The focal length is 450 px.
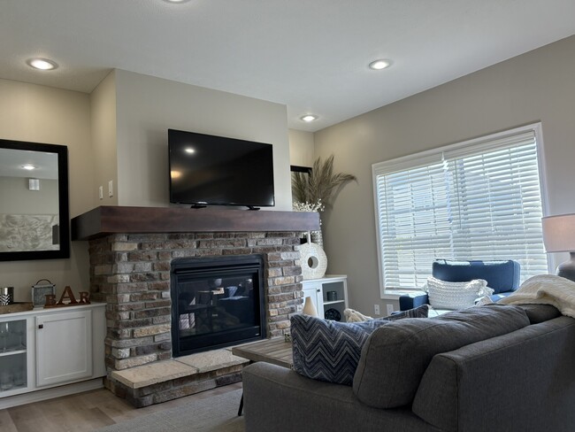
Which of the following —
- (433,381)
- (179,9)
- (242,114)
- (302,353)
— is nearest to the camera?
(433,381)

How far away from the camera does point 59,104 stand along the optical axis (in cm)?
407

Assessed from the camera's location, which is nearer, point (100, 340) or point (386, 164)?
point (100, 340)

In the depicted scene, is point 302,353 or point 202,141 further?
point 202,141

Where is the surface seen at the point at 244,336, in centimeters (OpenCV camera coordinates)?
(-41, 115, 424)

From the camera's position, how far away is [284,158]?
4801 millimetres

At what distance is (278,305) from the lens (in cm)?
444

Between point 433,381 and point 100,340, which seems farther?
point 100,340

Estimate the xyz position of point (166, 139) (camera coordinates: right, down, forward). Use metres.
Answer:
(-1.08, -0.69, 4.00)

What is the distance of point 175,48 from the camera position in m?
3.45

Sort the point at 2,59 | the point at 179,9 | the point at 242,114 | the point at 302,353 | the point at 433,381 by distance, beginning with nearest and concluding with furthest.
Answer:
1. the point at 433,381
2. the point at 302,353
3. the point at 179,9
4. the point at 2,59
5. the point at 242,114

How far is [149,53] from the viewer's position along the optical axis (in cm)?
351

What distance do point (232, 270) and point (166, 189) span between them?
965 mm

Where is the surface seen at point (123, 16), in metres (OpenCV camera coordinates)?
(-1.09, -1.32, 2.96)

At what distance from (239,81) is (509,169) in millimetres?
2578

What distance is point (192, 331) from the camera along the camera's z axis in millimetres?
3959

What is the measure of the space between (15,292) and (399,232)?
12.3 feet

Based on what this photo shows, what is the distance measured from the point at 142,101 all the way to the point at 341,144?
8.47 feet

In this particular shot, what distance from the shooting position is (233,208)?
437 cm

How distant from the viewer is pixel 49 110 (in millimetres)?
4008

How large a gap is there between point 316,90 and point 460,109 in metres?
1.42

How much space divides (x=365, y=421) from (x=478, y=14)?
9.65ft

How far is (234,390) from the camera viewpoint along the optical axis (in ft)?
11.4
